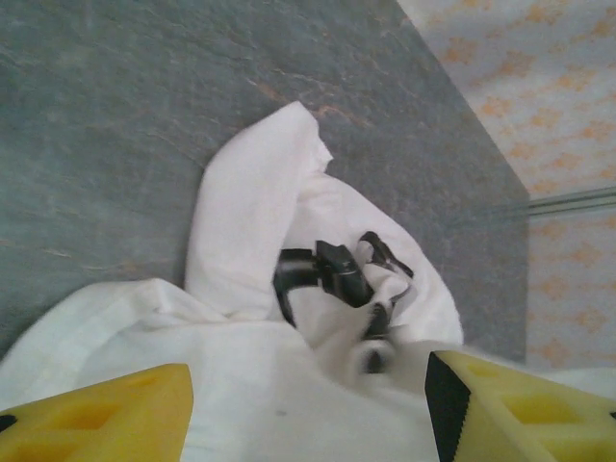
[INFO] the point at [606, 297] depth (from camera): 746 mm
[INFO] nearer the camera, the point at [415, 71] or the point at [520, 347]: the point at [415, 71]
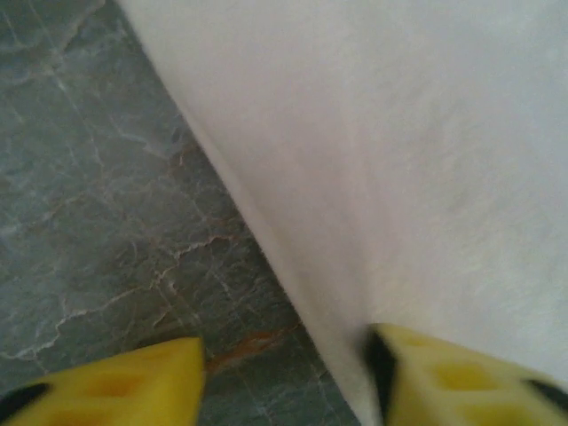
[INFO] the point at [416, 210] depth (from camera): 98 mm
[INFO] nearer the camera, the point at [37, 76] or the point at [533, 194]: the point at [37, 76]
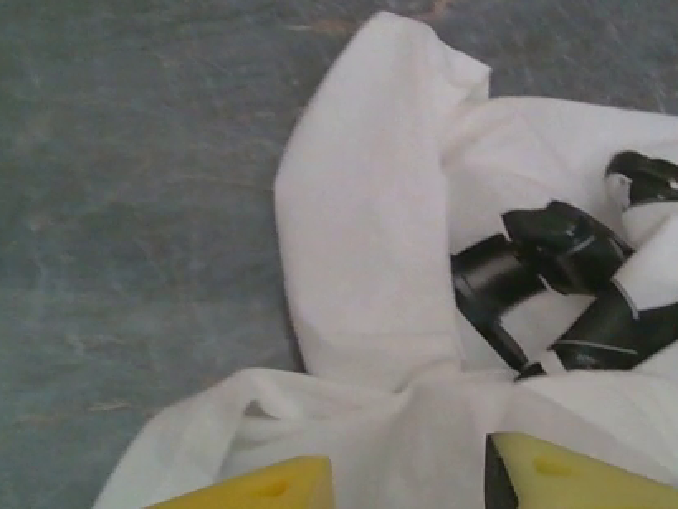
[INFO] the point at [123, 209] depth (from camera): 304 mm
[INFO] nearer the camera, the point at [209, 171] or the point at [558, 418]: the point at [558, 418]
